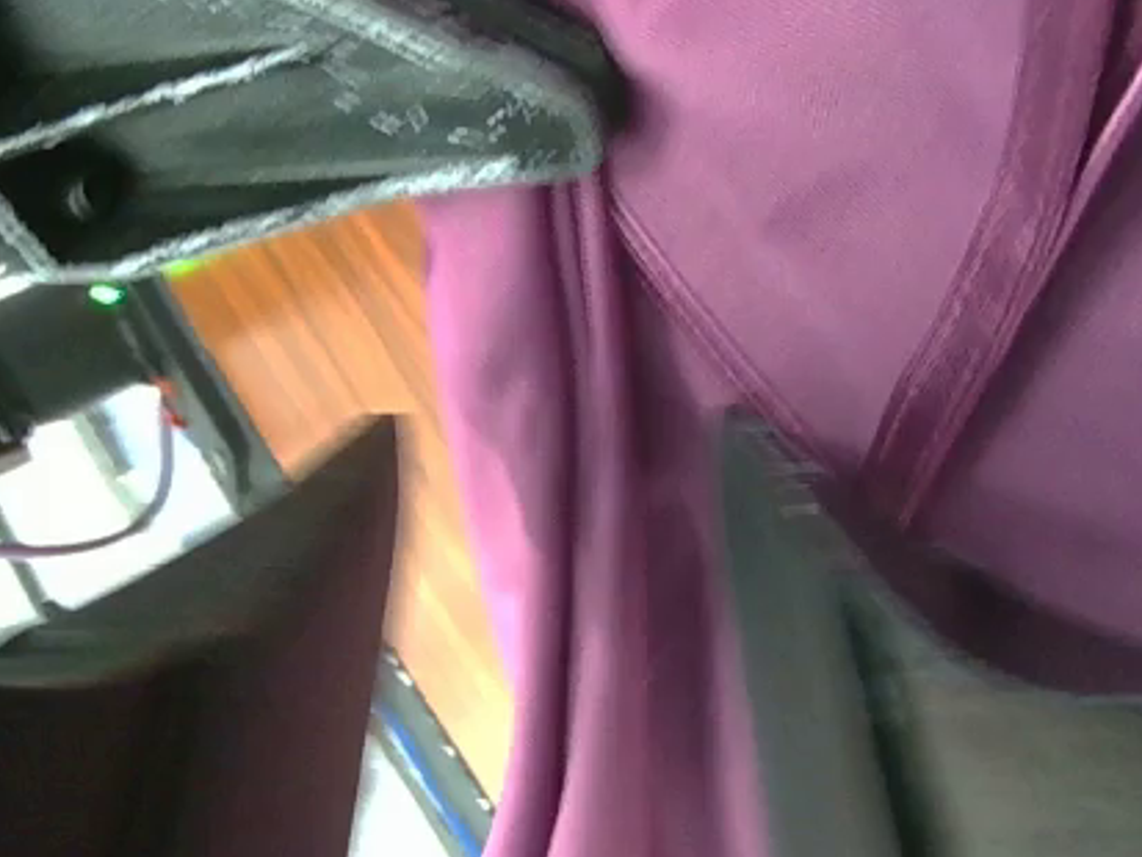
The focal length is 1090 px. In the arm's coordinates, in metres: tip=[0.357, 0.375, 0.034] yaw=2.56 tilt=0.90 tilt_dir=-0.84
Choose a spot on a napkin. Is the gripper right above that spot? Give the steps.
Napkin: at (908, 34)
Going straight down, the gripper lands at: (640, 383)
Offset right in the image ≈ 0.028 m
Offset up in the image ≈ 0.063 m
Image right, in the arm's axes = (cos(yaw), sin(yaw)) = (cos(2.56), sin(2.56)) = (-0.836, 0.549)
Image up, in the arm's axes = (-sin(yaw), cos(yaw)) = (-0.549, -0.836)
Move = offset right × image right + offset up × image up = 0.028 × (-0.836, 0.549) + 0.063 × (-0.549, -0.836) = (-0.058, -0.037) m
Goal = tip + move = (0.357, 0.375) + (-0.058, -0.037) = (0.299, 0.338) m
Length of the move = √((-0.058)² + (-0.037)²) = 0.069 m
Lined up (within 0.02 m)? 0.069 ≥ 0.02, so no
